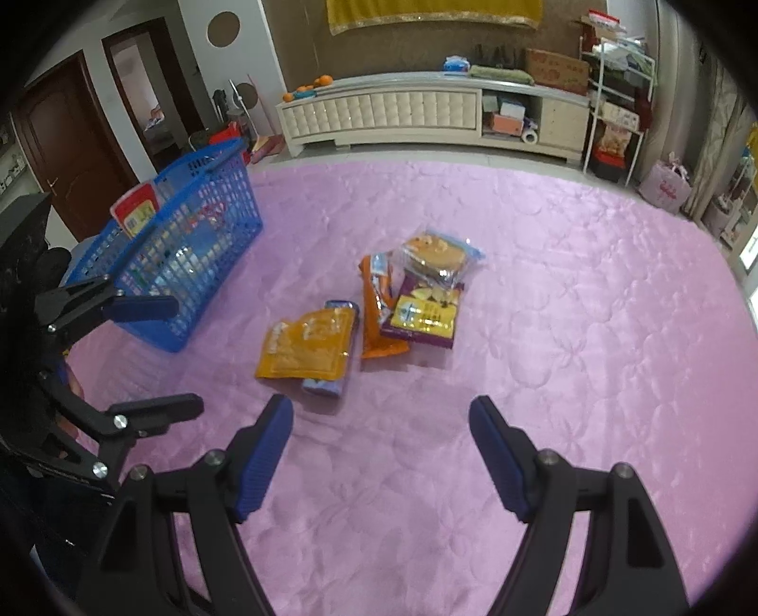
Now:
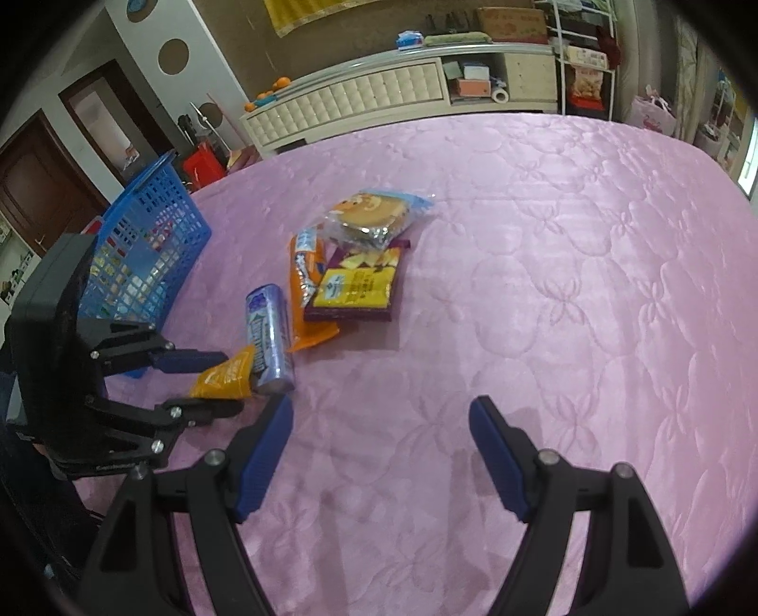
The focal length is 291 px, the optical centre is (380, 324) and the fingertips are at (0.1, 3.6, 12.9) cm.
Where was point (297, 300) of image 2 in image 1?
[373, 316]
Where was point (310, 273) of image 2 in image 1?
[382, 294]
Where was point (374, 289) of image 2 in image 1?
[441, 321]
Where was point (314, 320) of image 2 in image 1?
[389, 336]
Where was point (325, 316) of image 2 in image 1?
[400, 335]
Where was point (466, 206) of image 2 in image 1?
[509, 262]
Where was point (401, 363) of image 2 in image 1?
[454, 381]
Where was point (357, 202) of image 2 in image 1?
[428, 242]
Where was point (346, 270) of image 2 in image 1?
[417, 300]
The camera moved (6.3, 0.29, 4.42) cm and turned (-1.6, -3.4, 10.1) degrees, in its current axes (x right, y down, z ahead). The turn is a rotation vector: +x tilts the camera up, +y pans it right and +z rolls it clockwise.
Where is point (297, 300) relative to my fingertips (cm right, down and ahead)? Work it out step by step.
In image 1: (373, 316)
Lens distortion: small
Corrected for the turn = (373, 316) rotated by (1.6, 3.4, -10.1) degrees = (388, 308)
Disparity in x = 388 - 297 = 91 px
Pixels from centre = 388 - 380 = 8 px
Depth = (focal length · move right - pixels from centre · move ahead) / disparity = (291 · 6.3 - 8 · 4.42) / 91 = (1833.3 - 35.36) / 91 = 1797.94 / 91 = 19.8 cm
Right of the camera ≈ -5.8 cm
Down from the camera ≈ -1.7 cm
From the fingertips = (right, down, depth) - fingertips = (-5.8, -1.7, 19.8) - (0.1, 3.6, 12.9) = (-5.9, -5.3, 6.9) cm
If I closed now, would that point be between the fingertips? no
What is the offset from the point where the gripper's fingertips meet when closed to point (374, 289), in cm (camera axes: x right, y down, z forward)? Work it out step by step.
In image 1: (441, 321)
Lens distortion: small
Corrected for the turn = (441, 321) rotated by (1.6, 3.4, -10.1) degrees = (457, 300)
Disparity in x = 457 - 374 = 83 px
Pixels from centre = 457 - 380 = 77 px
Depth = (focal length · move right - pixels from centre · move ahead) / disparity = (291 · 6.3 - 77 · 4.42) / 83 = (1833.3 - 340.34) / 83 = 1492.96 / 83 = 18.0 cm
Right of the camera = (x - centre x) · depth / focal length = (374 - 380) · 18.0 / 291 = -0.4 cm
Down from the camera = (y - centre y) · depth / focal length = (289 - 324) · 18.0 / 291 = -2.2 cm
From the fingertips = (right, down, depth) - fingertips = (-0.4, -2.2, 18.0) - (0.1, 3.6, 12.9) = (-0.5, -5.8, 5.1) cm
If I closed now, would that point be between the fingertips? no
